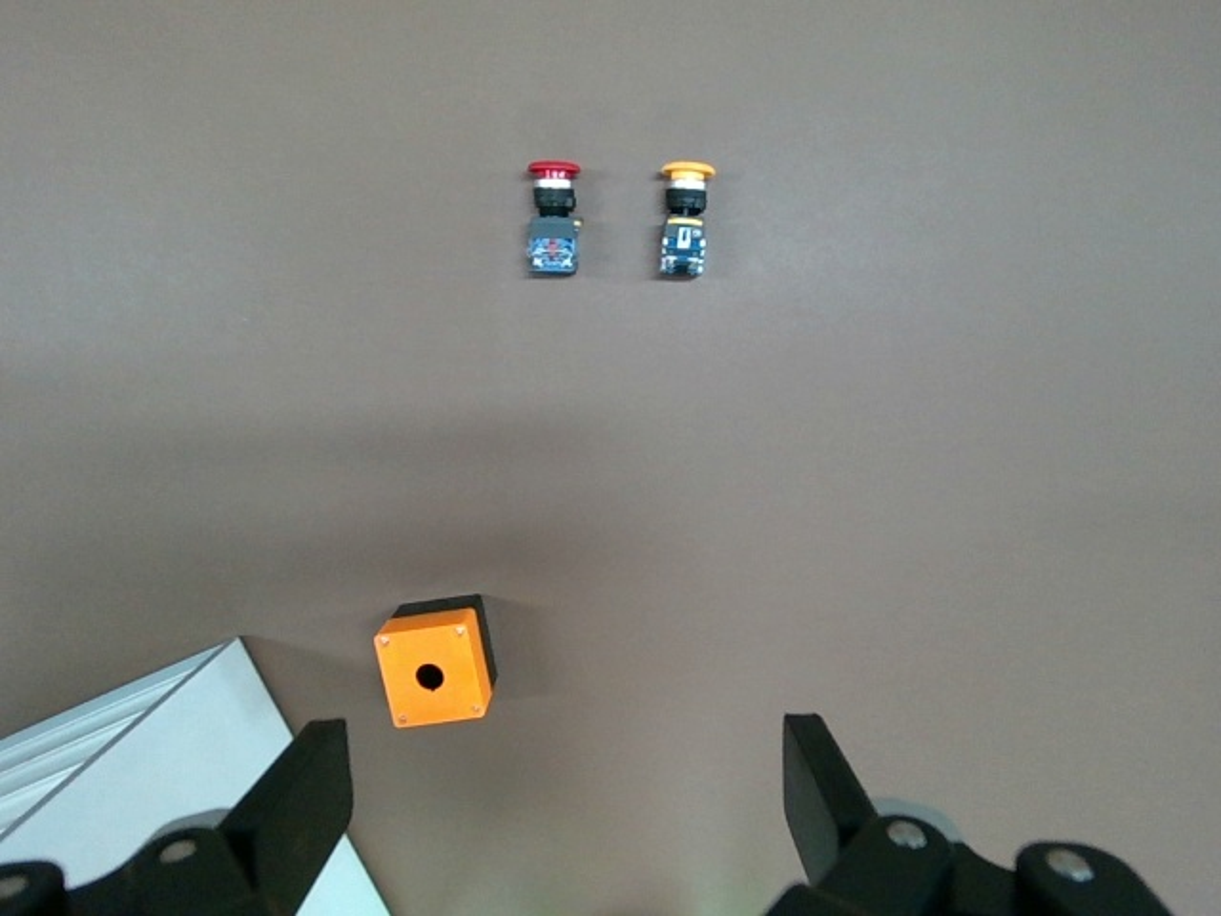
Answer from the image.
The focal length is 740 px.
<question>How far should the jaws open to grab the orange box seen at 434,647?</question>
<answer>0.084 meters.</answer>
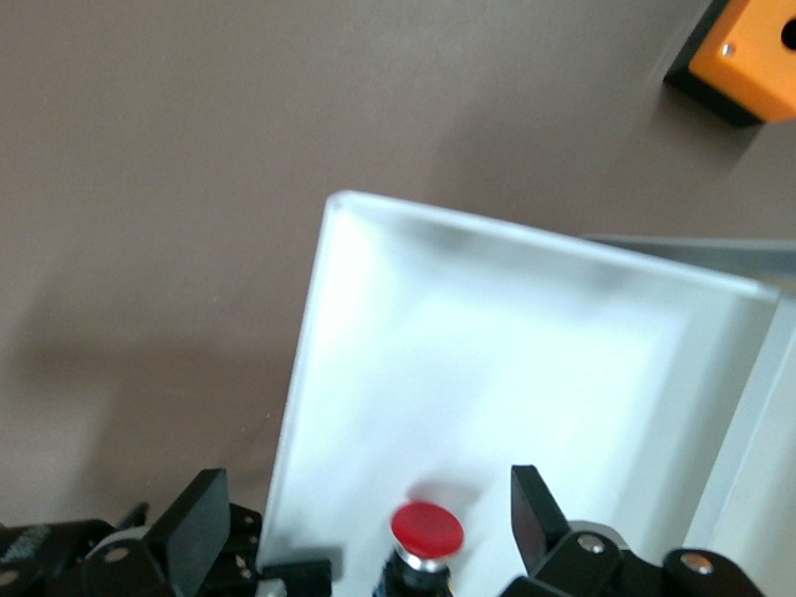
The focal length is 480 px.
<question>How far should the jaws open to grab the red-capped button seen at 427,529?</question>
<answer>0.037 meters.</answer>
